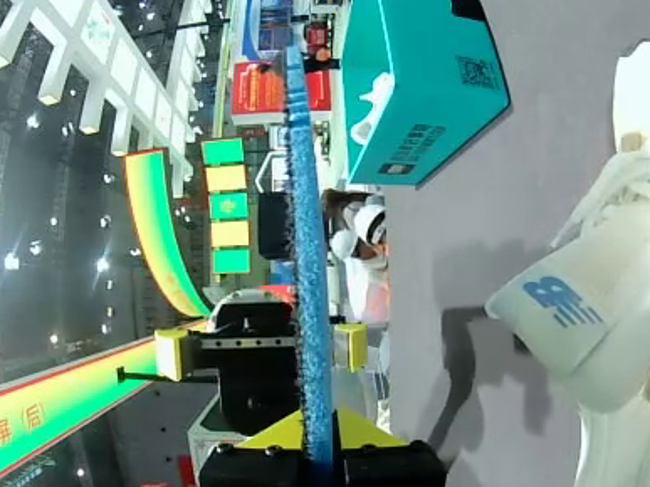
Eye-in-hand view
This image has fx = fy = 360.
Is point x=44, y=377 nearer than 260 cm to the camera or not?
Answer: no
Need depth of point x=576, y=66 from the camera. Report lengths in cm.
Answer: 22.4 cm
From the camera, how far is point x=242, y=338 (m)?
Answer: 0.253 m
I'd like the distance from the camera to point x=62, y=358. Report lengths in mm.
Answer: 4524 mm
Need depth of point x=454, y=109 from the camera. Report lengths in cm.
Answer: 37.3 cm
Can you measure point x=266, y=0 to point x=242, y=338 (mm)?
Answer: 8610 mm
